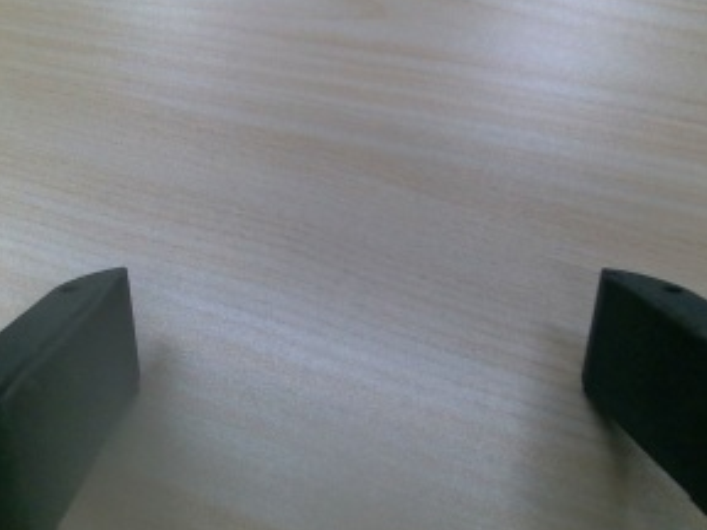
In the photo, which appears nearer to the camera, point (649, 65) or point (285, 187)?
point (285, 187)

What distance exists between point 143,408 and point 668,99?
14.4cm

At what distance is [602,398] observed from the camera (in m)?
0.098

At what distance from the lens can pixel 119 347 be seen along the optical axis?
3.01 inches

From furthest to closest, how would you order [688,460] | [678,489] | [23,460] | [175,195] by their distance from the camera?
[175,195]
[678,489]
[688,460]
[23,460]

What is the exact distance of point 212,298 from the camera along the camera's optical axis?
0.106m

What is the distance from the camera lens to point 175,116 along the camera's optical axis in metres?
0.127

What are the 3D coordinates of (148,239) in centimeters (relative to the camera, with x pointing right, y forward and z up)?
(-4.4, 11.1, 0.6)

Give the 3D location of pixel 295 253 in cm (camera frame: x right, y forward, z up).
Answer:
(-1.2, 11.2, 0.2)

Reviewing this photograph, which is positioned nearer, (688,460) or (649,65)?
(688,460)

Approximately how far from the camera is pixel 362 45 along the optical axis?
14.3cm

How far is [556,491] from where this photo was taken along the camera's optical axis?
3.72 inches

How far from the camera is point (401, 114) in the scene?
13.2cm

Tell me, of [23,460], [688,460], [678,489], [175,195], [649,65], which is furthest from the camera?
[649,65]

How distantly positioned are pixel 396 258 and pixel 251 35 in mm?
76

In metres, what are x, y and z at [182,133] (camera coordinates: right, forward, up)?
(-0.041, 0.125, 0.032)

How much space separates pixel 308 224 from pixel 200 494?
57mm

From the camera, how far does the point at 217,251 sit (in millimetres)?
111

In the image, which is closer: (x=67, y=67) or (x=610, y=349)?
(x=610, y=349)

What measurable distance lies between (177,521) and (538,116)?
0.119 m

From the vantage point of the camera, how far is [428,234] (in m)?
0.117

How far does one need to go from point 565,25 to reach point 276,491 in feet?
0.463

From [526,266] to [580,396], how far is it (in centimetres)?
2.8
